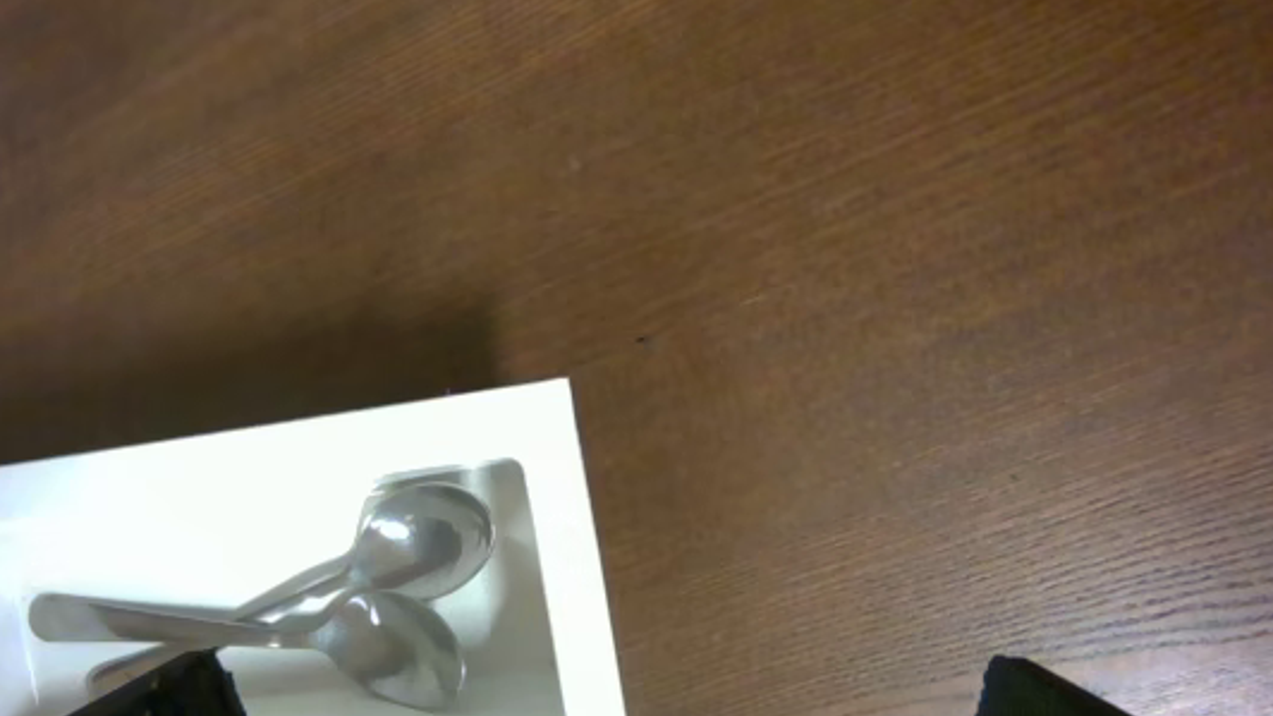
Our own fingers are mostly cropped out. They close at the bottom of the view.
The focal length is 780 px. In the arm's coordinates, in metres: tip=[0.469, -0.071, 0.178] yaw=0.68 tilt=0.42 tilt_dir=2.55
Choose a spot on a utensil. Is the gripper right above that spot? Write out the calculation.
Utensil: at (422, 547)
Where the gripper would land: (668, 494)
Gap right in the image ≈ -0.084 m
Gap up in the image ≈ -0.018 m
Image right, in the arm's axes = (cos(yaw), sin(yaw)) = (cos(0.68), sin(0.68)) = (0.778, 0.629)
Image up, in the arm's axes = (-sin(yaw), cos(yaw)) = (-0.629, 0.778)
Move = gap right * image right + gap up * image up = -0.084 * (0.778, 0.629) + (-0.018) * (-0.629, 0.778) = (-0.054, -0.067) m
New position = tip + move = (0.469, -0.071) + (-0.054, -0.067) = (0.415, -0.138) m
Distance to move = sqrt((-0.054)^2 + (-0.067)^2) = 0.086 m
Lined up (within 0.02 m)? 0.086 >= 0.02, so no
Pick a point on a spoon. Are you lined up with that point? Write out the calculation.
Spoon: at (384, 638)
Where the gripper would land: (668, 494)
Gap right in the image ≈ -0.100 m
Gap up in the image ≈ -0.052 m
Image right, in the arm's axes = (cos(yaw), sin(yaw)) = (cos(0.68), sin(0.68)) = (0.778, 0.629)
Image up, in the arm's axes = (-sin(yaw), cos(yaw)) = (-0.629, 0.778)
Move = gap right * image right + gap up * image up = -0.100 * (0.778, 0.629) + (-0.052) * (-0.629, 0.778) = (-0.045, -0.103) m
New position = tip + move = (0.469, -0.071) + (-0.045, -0.103) = (0.424, -0.174) m
Distance to move = sqrt((-0.045)^2 + (-0.103)^2) = 0.112 m
Lined up (within 0.02 m)? 0.112 >= 0.02, so no
